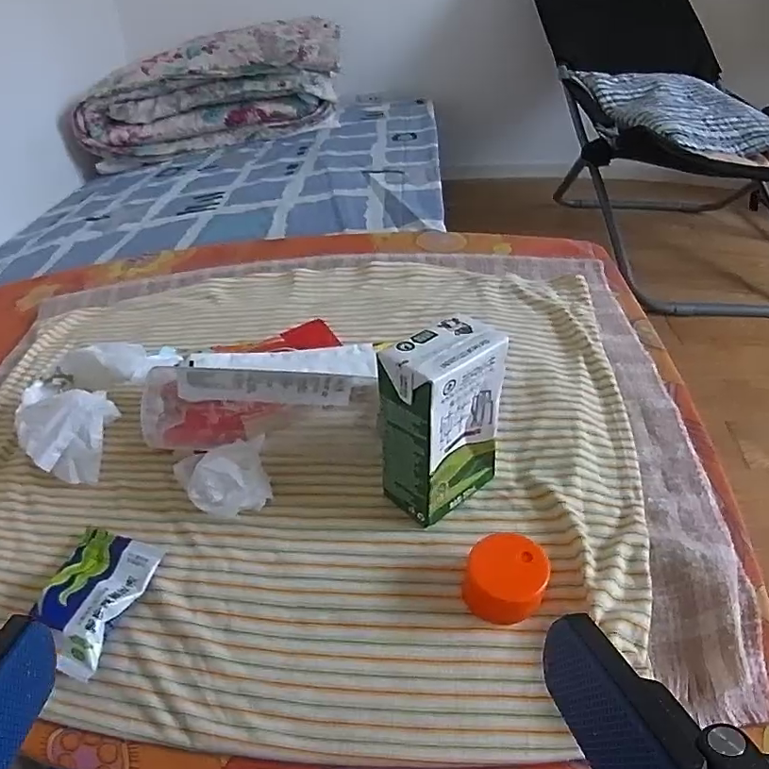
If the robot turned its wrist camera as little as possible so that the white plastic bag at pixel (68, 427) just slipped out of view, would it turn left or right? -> right
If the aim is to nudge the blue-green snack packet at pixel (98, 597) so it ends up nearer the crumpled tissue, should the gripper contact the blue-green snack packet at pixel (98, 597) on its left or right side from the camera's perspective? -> left
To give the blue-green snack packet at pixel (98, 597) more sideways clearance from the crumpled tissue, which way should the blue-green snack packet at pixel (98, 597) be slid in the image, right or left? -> left
